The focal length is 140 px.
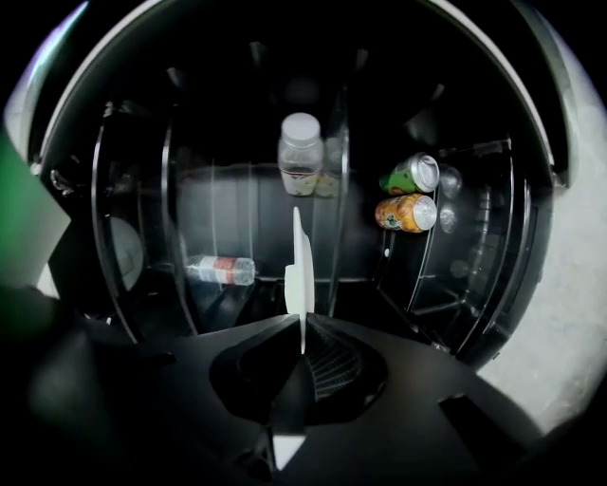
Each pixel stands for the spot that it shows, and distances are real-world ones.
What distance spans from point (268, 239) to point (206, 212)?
17.7 centimetres

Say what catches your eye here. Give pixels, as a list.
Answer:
- plate [298,264]

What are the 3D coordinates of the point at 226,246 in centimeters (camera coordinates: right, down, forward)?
(-19.5, 0.8, 33.3)

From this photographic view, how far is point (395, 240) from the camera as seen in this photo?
0.984ft

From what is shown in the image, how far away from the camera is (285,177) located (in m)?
0.216

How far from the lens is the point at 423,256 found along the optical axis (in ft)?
0.734

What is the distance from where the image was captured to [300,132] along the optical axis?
0.417 feet

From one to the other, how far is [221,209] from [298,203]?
7.35 inches

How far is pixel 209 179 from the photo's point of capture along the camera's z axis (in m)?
0.296

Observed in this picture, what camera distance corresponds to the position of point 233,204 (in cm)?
31.1

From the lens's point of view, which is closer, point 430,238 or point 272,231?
point 430,238

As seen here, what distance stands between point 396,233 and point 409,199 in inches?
4.72

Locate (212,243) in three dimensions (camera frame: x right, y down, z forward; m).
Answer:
(-0.234, 0.001, 0.332)

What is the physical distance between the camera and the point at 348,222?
1.083ft

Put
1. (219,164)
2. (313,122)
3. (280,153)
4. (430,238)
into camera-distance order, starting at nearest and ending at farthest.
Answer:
(313,122) < (280,153) < (430,238) < (219,164)

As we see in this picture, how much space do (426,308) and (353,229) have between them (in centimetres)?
23.8

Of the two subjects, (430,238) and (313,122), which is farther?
(430,238)

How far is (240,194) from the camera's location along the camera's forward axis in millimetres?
306
